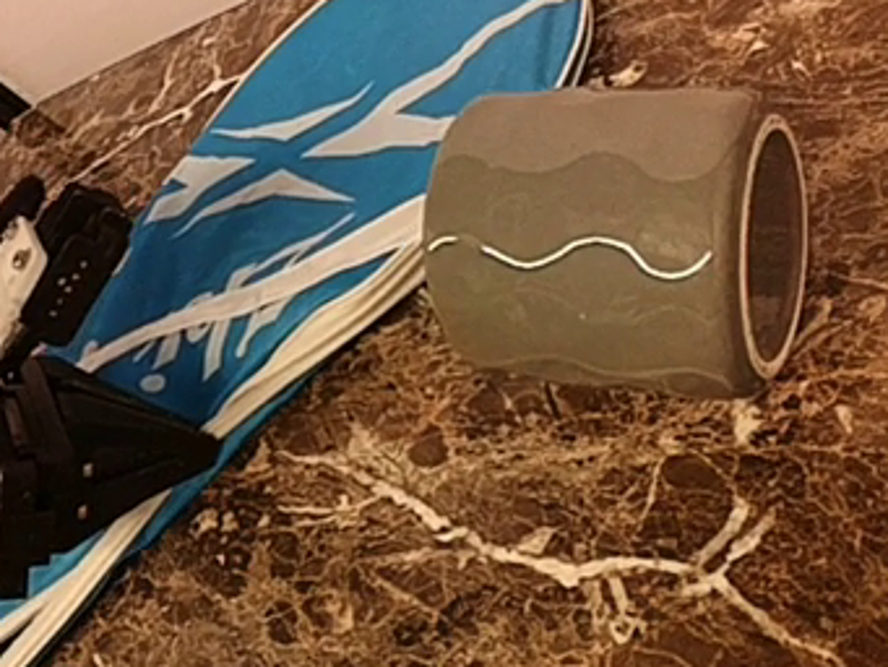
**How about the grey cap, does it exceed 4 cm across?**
yep

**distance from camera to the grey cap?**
20.7 cm

